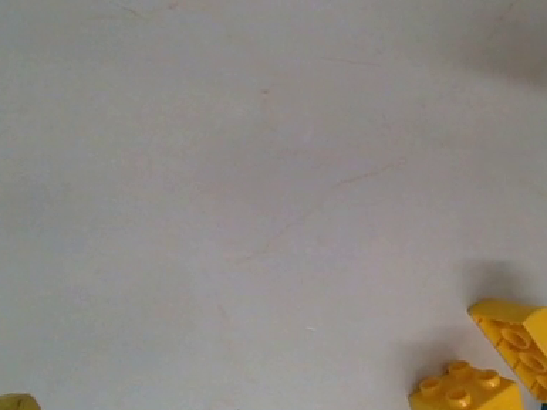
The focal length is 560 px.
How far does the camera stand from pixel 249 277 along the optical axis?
200 mm

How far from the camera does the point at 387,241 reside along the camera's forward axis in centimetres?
22.4

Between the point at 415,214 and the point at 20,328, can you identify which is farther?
the point at 415,214

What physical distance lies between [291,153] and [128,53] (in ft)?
0.216

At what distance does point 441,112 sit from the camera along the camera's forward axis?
23.6 centimetres

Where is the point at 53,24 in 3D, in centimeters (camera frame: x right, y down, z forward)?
(-6.7, -5.5, 17.6)

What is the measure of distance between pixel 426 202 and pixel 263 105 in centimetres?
8.2

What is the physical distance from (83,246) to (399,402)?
0.139 meters

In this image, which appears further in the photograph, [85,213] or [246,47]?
[246,47]

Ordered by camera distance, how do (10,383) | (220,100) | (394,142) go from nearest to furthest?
1. (10,383)
2. (220,100)
3. (394,142)

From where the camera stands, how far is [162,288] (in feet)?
0.616

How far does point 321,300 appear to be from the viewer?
0.212 meters

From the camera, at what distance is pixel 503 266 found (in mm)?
250

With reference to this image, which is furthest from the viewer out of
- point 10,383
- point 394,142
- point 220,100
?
point 394,142

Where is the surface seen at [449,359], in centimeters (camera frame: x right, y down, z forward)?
(7.7, 6.7, 23.6)

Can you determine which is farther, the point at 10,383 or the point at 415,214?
the point at 415,214

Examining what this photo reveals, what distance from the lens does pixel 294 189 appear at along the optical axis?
208 millimetres

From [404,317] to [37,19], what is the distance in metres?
0.170

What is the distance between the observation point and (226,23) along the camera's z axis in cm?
19.9

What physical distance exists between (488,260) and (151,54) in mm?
166

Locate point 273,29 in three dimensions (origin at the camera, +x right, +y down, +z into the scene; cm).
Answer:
(0.0, -6.4, 20.6)

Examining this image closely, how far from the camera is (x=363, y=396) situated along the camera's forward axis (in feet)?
0.716

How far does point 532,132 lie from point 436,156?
0.060 m
